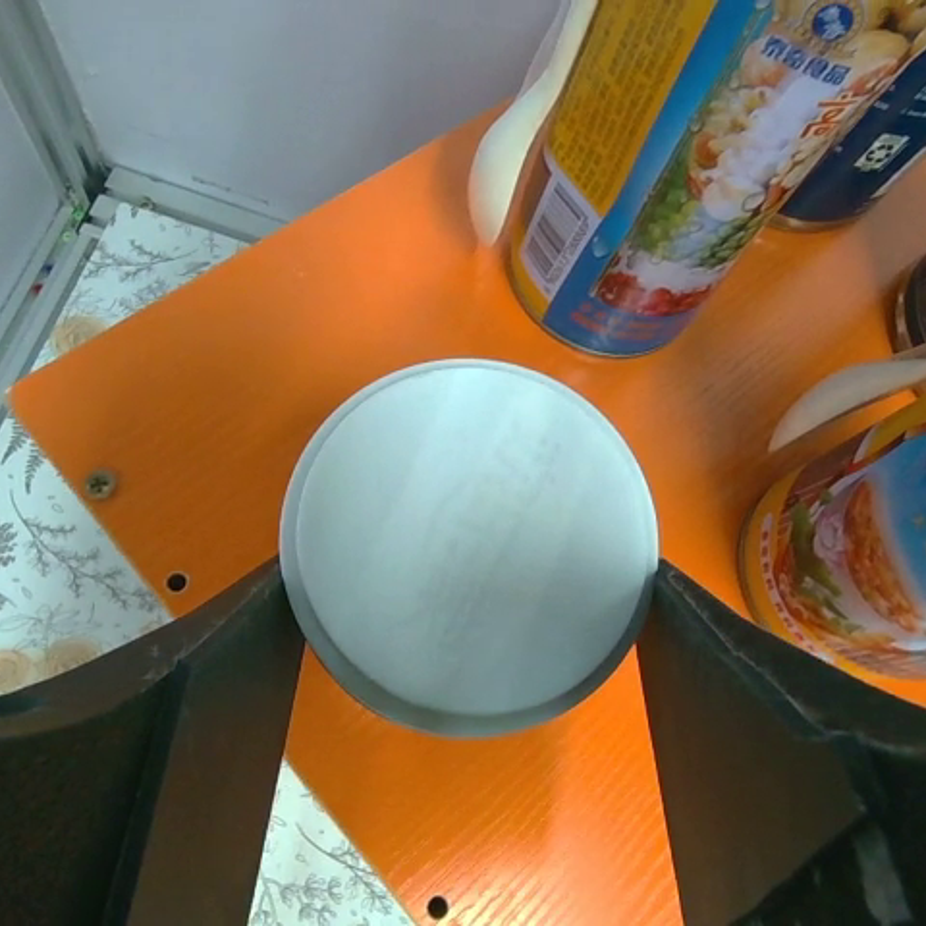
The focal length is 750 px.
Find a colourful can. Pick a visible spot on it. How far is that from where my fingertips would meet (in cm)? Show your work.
Where the fingertips would meet: pixel (464, 567), depth ≈ 14.9 cm
Colourful can: pixel (699, 107), depth ≈ 14.3 cm
Forward = object depth - fingertip depth = 14.3 - 14.9 = -0.6 cm
Right of the fingertips ≈ 4.5 cm
Down from the fingertips ≈ -8.9 cm
Total distance = √(forward² + right² + down²) = √((-0.6)² + 4.5² + (-8.9)²) = 10.0 cm
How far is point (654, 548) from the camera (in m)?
0.13
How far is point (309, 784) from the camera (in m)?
0.18
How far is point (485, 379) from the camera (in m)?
0.14
